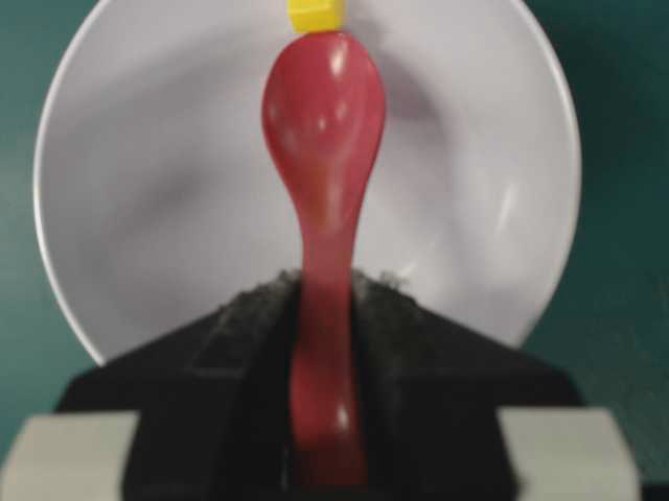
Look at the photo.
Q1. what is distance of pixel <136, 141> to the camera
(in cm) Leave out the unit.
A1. 22.3

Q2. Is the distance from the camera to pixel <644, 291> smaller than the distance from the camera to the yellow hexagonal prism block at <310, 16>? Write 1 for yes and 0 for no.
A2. 0

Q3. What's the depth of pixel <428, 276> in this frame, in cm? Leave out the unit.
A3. 22.7

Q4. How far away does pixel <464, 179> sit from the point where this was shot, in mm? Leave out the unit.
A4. 224

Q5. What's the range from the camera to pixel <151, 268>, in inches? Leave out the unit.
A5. 8.8

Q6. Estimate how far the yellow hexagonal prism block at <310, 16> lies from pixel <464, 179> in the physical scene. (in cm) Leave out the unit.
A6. 7.1

